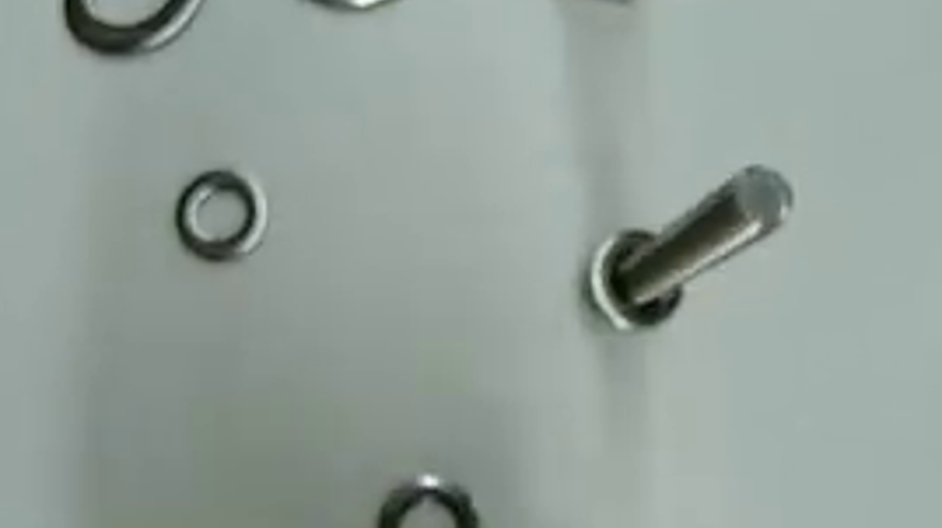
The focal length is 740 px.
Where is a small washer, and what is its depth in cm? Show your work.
Position in the image: (432, 522)
Opposite edges: (376, 526), (478, 526)
Span in pixels = 478 - 376 = 102 px
Real span ≈ 1.9 cm
Distance from the camera = focal length * real span / span in pixels = 740 * 1.9 / 102 = 13.8 cm
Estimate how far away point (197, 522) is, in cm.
13.2
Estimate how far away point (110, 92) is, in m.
0.157
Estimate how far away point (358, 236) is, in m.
0.147
